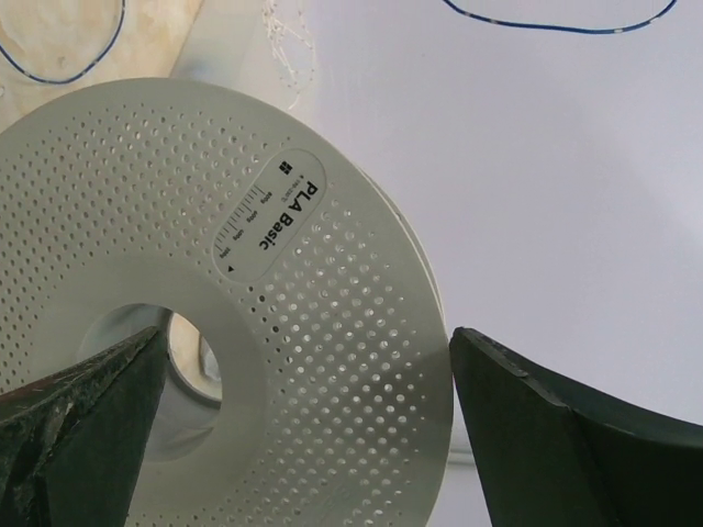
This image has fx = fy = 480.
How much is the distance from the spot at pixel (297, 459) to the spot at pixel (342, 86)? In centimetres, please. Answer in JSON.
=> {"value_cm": 55.1}
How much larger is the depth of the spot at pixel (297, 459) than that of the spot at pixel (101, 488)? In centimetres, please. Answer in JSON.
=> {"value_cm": 4.8}
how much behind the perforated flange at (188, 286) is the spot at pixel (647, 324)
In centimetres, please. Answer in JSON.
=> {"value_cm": 54.2}
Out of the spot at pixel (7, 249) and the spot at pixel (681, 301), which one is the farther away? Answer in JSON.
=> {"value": "spot at pixel (681, 301)"}
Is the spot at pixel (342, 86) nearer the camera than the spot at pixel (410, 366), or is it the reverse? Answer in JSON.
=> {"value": "spot at pixel (410, 366)"}
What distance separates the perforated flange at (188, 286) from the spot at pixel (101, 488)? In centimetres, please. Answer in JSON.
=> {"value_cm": 6.4}
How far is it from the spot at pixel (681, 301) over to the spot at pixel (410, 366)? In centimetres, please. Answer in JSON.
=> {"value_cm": 68.3}
